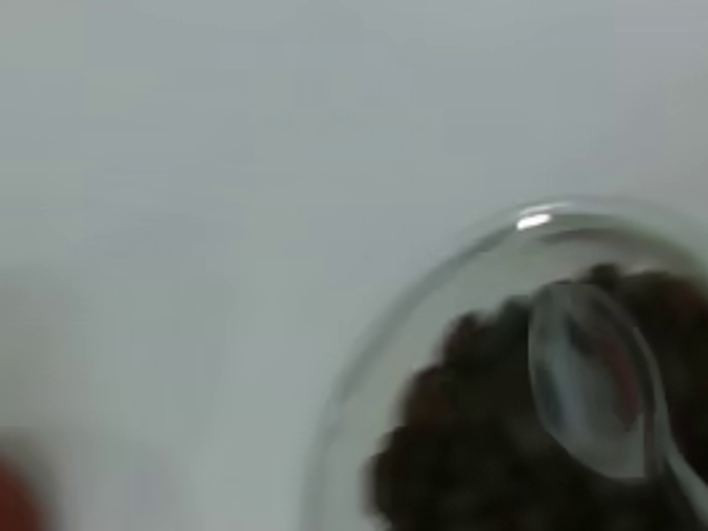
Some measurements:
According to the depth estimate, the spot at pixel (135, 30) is 45.9 centimetres from the camera.
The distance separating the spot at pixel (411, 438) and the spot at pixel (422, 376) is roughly 1.1 centimetres.
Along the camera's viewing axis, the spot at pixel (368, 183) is 38.2 centimetres out.
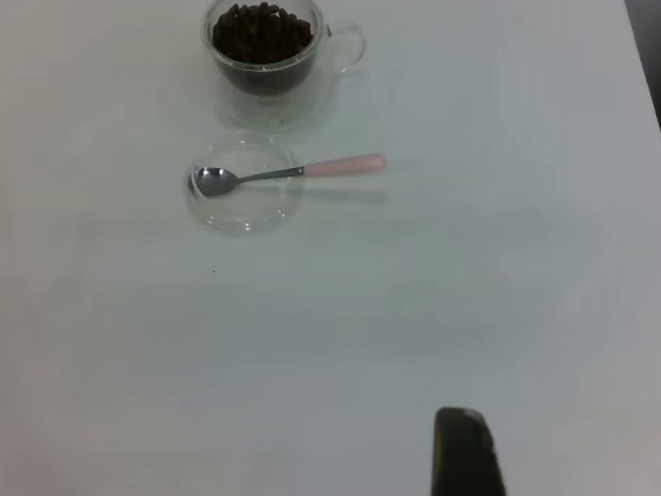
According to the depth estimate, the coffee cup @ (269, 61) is 53.9 centimetres from the camera.
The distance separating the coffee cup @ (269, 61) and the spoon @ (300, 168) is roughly 8.0 centimetres.
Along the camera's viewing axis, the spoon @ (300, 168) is 55.6 centimetres out.
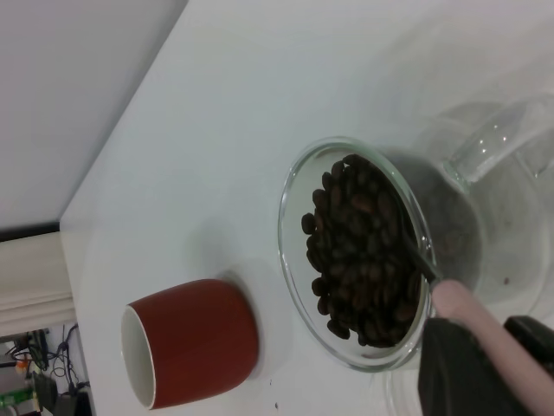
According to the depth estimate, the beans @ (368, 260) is 20.7 centimetres from the camera.
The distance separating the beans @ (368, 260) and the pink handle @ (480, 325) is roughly 9.3 centimetres.
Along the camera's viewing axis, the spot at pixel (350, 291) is 21.5 centimetres out.
